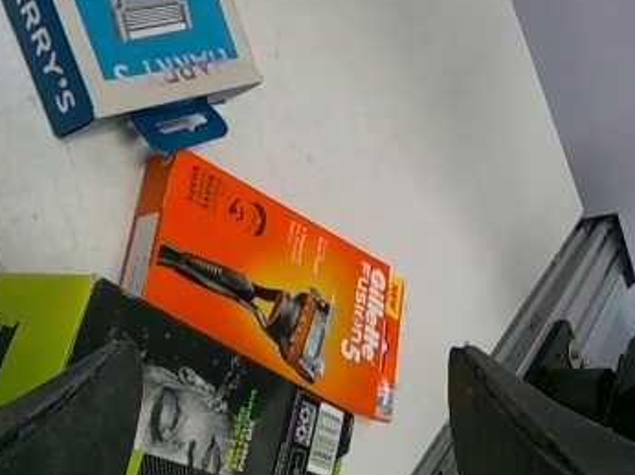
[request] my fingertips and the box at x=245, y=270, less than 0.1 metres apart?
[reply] no
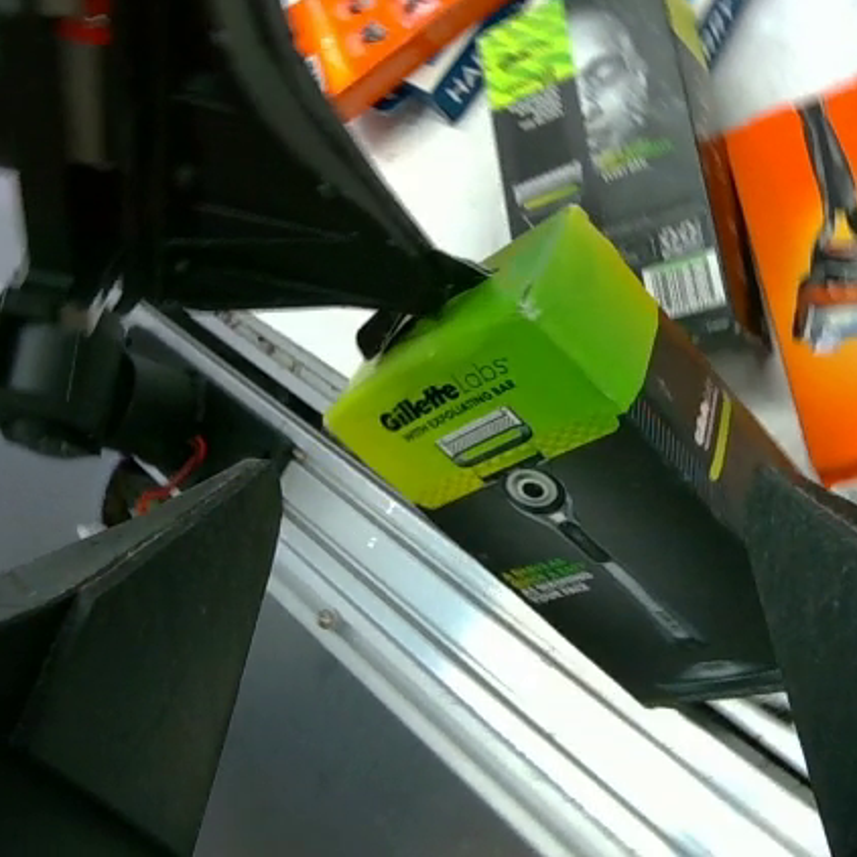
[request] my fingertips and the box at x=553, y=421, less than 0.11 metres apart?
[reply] yes
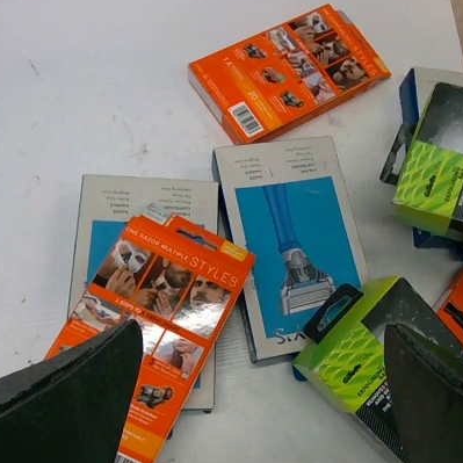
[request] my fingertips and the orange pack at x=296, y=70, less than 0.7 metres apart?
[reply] yes
